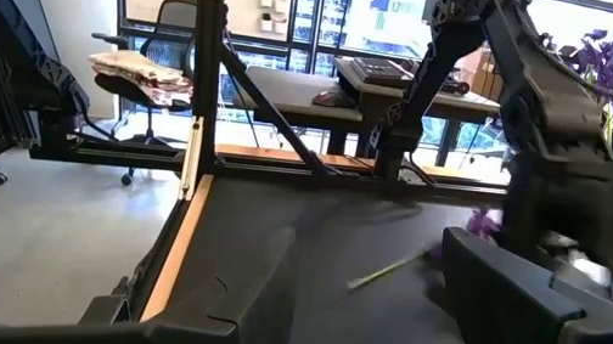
(1) Is the spot at pixel (x=545, y=73) further away from the camera than the spot at pixel (x=52, y=210)?
Solution: no
(2) Need the farther of the spot at pixel (x=606, y=1) and the spot at pixel (x=140, y=232) from the camera.
Solution: the spot at pixel (x=606, y=1)
(3) how far away is the spot at pixel (x=392, y=164) from the camera in this shot
Give it in centimeters.
Solution: 78 cm
(4) Which is farther out, the spot at pixel (x=117, y=61) or the spot at pixel (x=266, y=278)?
Solution: the spot at pixel (x=117, y=61)
